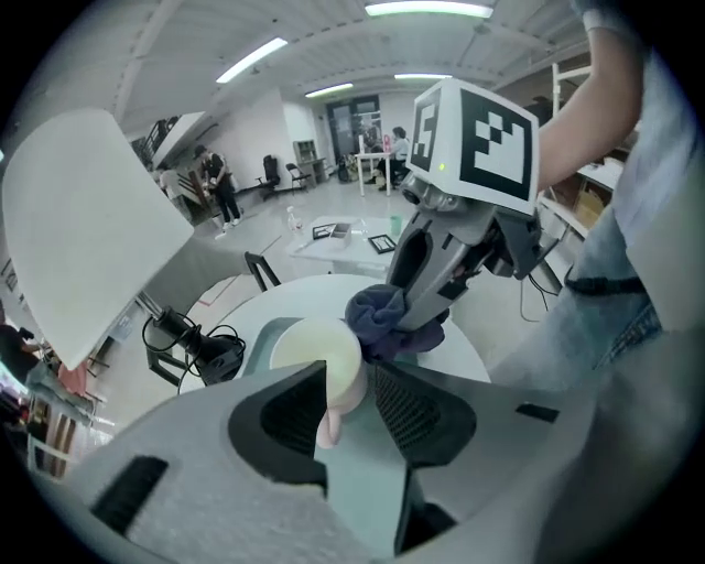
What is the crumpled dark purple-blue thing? It is a piece of cloth.
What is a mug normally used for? It is normally used for drinking, often hot drinks like coffee or tea.
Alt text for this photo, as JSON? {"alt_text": "Fisheye view of a gripper at a round white table in a large room, with a second gripper carrying black-and-white markers and a person alongside."}
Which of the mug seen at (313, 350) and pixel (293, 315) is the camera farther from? pixel (293, 315)
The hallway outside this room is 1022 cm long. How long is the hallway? 1022 cm
